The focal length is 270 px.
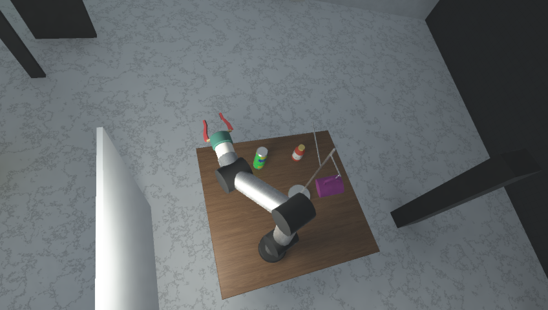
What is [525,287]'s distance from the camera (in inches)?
81.23

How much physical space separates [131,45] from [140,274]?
81.69 inches

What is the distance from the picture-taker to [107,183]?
0.970m

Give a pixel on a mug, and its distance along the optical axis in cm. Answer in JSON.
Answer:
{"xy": [329, 186], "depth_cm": 95.1}

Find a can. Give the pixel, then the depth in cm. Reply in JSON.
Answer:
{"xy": [260, 157], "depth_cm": 121.6}

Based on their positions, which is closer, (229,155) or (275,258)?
(229,155)

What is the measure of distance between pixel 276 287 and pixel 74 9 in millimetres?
2604

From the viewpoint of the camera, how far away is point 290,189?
1.286 metres

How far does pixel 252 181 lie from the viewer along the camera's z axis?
2.789 feet

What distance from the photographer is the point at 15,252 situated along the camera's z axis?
1552 mm

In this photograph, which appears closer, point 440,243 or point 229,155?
point 229,155

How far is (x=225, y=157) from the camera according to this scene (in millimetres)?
906

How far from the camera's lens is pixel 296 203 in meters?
0.771

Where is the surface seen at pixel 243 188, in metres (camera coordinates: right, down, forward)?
(-0.096, 0.104, 0.854)

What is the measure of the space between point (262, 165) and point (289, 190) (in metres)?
0.172

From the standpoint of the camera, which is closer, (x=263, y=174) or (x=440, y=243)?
(x=263, y=174)

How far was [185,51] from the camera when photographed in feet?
8.372

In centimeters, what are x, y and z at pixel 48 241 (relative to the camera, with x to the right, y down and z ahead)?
(-133.1, 50.9, 160.9)

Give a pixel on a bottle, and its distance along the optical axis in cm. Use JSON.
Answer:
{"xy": [298, 152], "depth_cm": 132.0}

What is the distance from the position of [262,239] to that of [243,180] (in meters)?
0.384
